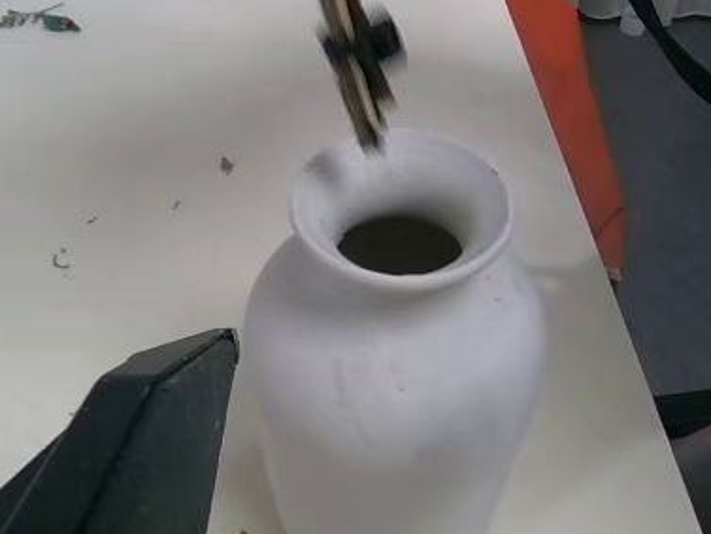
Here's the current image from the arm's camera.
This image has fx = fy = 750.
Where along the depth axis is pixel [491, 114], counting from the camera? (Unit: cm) 40.2 cm
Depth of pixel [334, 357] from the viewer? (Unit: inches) 6.2 in
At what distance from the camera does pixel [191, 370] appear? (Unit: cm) 8.6 cm
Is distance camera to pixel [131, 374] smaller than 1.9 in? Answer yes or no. no
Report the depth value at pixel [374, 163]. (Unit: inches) 6.8 in
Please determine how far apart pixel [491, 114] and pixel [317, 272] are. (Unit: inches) 10.7 in
